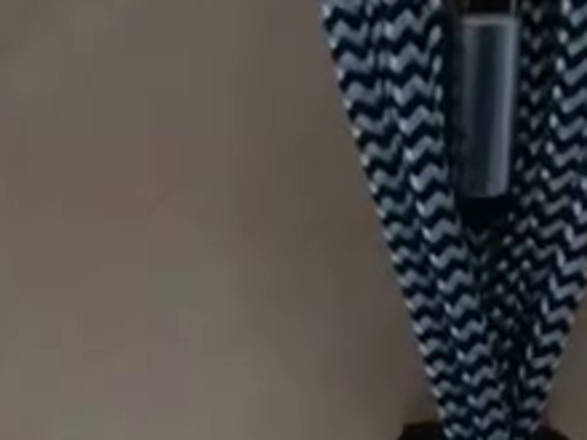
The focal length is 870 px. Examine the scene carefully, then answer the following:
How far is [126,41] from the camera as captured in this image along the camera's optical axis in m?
0.08

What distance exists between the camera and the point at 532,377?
0.08 meters

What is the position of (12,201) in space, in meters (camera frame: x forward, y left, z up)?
(0.087, 0.026, 0.001)

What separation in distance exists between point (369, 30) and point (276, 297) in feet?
0.09

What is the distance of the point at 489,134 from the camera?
7.6 cm

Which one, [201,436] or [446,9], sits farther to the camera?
[201,436]

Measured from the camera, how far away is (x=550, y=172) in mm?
76

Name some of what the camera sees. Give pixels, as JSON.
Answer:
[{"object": "grey cable", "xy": [489, 134]}]

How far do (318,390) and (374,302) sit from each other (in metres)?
0.01

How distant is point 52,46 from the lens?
81 mm

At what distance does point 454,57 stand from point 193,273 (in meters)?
0.03

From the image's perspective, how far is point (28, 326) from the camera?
9.1 centimetres

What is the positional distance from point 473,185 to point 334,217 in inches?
0.54

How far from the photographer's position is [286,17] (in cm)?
7.7

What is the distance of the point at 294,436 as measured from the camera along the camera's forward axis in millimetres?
93

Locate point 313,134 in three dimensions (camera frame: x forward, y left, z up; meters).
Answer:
(0.081, -0.002, 0.008)
